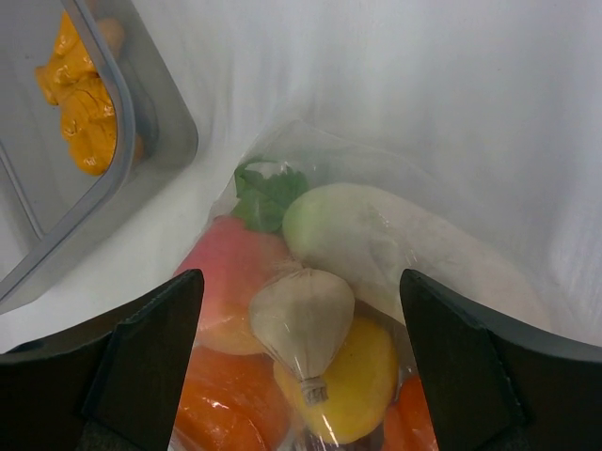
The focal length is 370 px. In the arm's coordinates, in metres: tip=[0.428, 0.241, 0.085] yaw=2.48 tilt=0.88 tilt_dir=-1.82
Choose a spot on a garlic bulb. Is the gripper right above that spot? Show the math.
Garlic bulb: at (302, 314)
Where the gripper would land: (335, 262)
Error right in the picture ≈ -0.003 m
Error up in the picture ≈ -0.019 m
Picture right, in the arm's axes = (cos(yaw), sin(yaw)) = (cos(2.48), sin(2.48)) = (-0.789, 0.614)
Picture up, in the arm's axes = (-sin(yaw), cos(yaw)) = (-0.614, -0.789)
Move = error right × picture right + error up × picture up = -0.003 × (-0.789, 0.614) + (-0.019) × (-0.614, -0.789) = (0.014, 0.013) m
Goal = tip + move = (0.428, 0.241) + (0.014, 0.013) = (0.442, 0.254) m
Distance to move = √(0.014² + 0.013²) = 0.019 m
Lined up (within 0.02 m)? 0.019 < 0.02, so yes
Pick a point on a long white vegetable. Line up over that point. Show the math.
Long white vegetable: at (362, 234)
Where the gripper would land: (335, 262)
Error right in the picture ≈ 0.009 m
Error up in the picture ≈ 0.012 m
Picture right, in the arm's axes = (cos(yaw), sin(yaw)) = (cos(2.48), sin(2.48)) = (-0.789, 0.614)
Picture up, in the arm's axes = (-sin(yaw), cos(yaw)) = (-0.614, -0.789)
Move = error right × picture right + error up × picture up = 0.009 × (-0.789, 0.614) + 0.012 × (-0.614, -0.789) = (-0.014, -0.004) m
Goal = tip + move = (0.428, 0.241) + (-0.014, -0.004) = (0.414, 0.237) m
Distance to move = √((-0.014)² + (-0.004)²) = 0.015 m
Lined up already (within 0.02 m)? 0.015 < 0.02, so yes
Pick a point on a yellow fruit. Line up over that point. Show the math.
Yellow fruit: at (360, 378)
Where the gripper would land: (335, 262)
Error right in the picture ≈ 0.018 m
Error up in the picture ≈ -0.051 m
Picture right, in the arm's axes = (cos(yaw), sin(yaw)) = (cos(2.48), sin(2.48)) = (-0.789, 0.614)
Picture up, in the arm's axes = (-sin(yaw), cos(yaw)) = (-0.614, -0.789)
Move = error right × picture right + error up × picture up = 0.018 × (-0.789, 0.614) + (-0.051) × (-0.614, -0.789) = (0.017, 0.051) m
Goal = tip + move = (0.428, 0.241) + (0.017, 0.051) = (0.445, 0.292) m
Distance to move = √(0.017² + 0.051²) = 0.054 m
Lined up already (within 0.02 m)? 0.054 ≥ 0.02, so no
